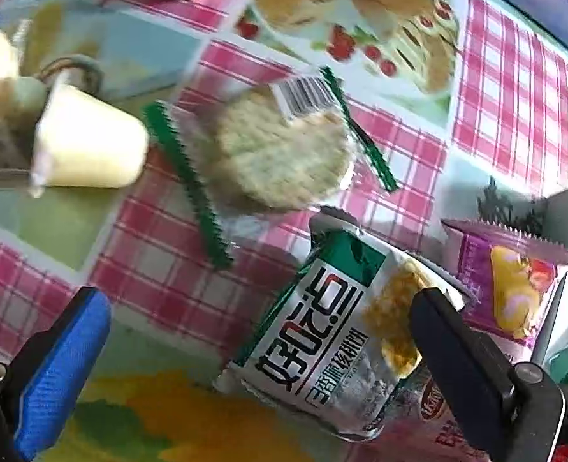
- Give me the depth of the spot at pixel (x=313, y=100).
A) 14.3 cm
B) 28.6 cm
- A
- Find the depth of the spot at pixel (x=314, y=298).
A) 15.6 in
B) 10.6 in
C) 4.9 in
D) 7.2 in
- C
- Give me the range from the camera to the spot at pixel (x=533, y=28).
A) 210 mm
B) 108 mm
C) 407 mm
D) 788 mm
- A
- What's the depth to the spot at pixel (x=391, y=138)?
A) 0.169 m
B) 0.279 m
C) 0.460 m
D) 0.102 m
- A
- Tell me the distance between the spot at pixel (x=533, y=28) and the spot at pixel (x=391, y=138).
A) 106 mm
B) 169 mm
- B
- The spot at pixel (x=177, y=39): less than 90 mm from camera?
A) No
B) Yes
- A
